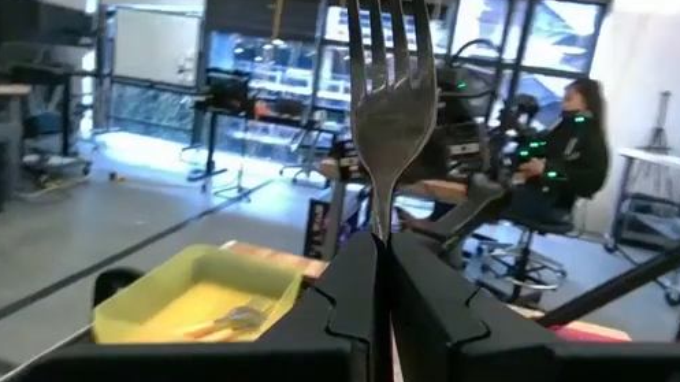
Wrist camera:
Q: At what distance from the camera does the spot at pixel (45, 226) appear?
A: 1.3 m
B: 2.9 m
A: B: 2.9 m
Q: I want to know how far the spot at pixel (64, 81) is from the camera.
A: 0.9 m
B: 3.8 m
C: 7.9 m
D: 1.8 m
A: B: 3.8 m
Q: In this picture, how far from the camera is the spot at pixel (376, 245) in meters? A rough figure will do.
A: 0.1 m
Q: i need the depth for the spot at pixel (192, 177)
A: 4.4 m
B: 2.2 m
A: A: 4.4 m
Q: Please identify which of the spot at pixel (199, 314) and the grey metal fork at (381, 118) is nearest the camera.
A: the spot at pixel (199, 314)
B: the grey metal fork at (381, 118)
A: B: the grey metal fork at (381, 118)
